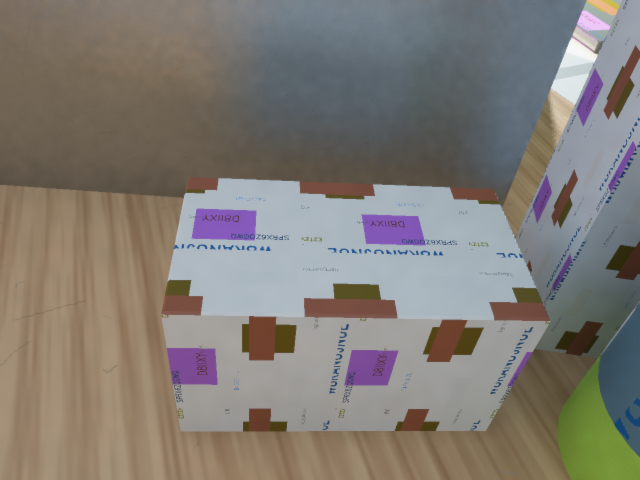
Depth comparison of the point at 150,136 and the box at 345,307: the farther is the point at 150,136.
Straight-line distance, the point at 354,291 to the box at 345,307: 0.8 cm.
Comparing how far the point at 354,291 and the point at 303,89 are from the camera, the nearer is the point at 354,291.
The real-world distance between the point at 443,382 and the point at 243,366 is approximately 7.2 cm.
